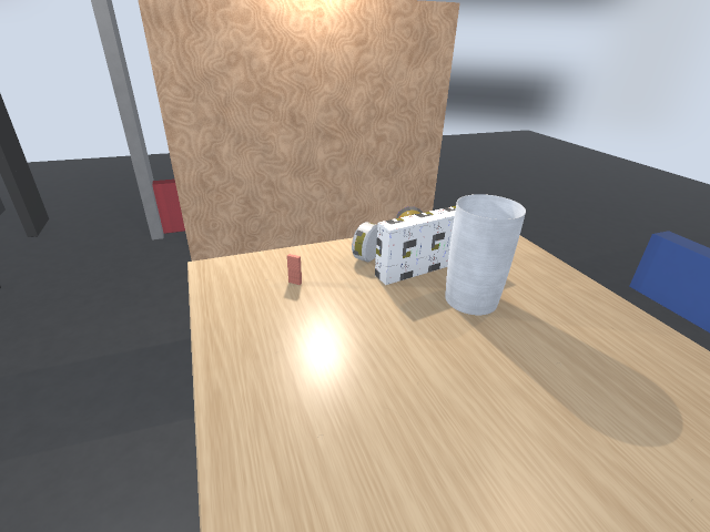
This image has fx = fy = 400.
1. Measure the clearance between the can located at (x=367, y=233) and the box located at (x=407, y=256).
3.7 cm
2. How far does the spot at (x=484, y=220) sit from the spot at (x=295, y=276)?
37.7 cm
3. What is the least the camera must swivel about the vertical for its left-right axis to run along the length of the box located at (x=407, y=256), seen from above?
29 degrees
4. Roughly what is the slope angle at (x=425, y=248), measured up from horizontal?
90 degrees
